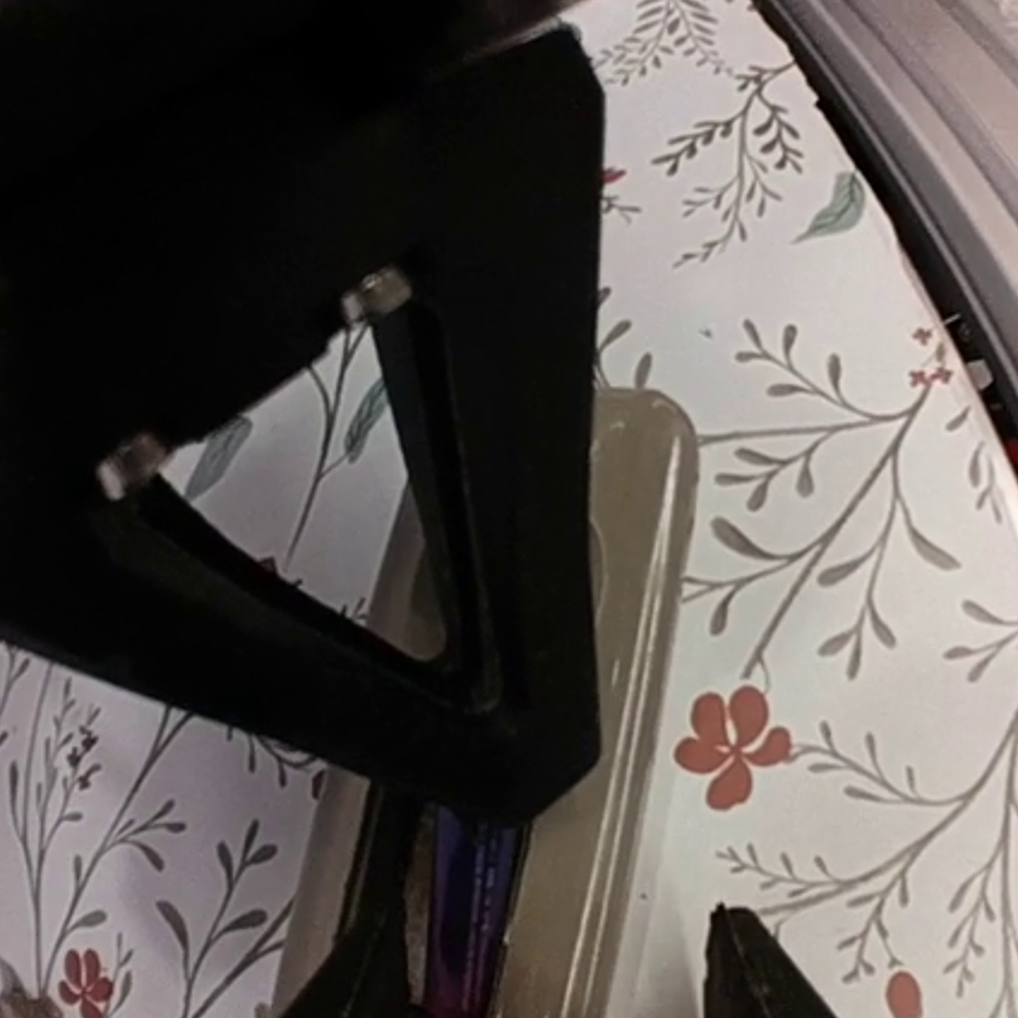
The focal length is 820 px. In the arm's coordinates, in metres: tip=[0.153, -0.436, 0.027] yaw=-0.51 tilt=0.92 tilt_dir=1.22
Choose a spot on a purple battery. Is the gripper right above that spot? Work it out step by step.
Purple battery: at (474, 853)
Going straight down, the gripper lands at: (561, 941)
Offset right in the picture ≈ -0.010 m
Offset up in the picture ≈ 0.012 m
Picture right, in the arm's axes = (cos(yaw), sin(yaw)) = (cos(-0.51), sin(-0.51)) = (0.873, -0.488)
Picture up, in the arm's axes = (-sin(yaw), cos(yaw)) = (0.488, 0.873)
Move = offset right × picture right + offset up × picture up = -0.010 × (0.873, -0.488) + 0.012 × (0.488, 0.873) = (-0.003, 0.015) m
Goal = tip + move = (0.153, -0.436) + (-0.003, 0.015) = (0.150, -0.421) m
Distance to move = √((-0.003)² + 0.015²) = 0.015 m
Lined up (within 0.02 m)? 0.015 < 0.02, so yes
